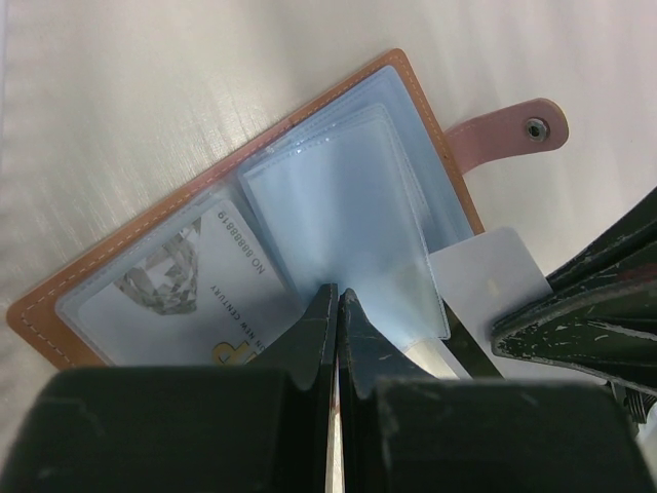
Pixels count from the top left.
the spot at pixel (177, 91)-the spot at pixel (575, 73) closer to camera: the spot at pixel (177, 91)
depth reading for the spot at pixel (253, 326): 13.2 cm
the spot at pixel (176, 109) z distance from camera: 12.1 cm
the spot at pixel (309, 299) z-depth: 14.0 cm
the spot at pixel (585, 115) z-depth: 22.9 cm
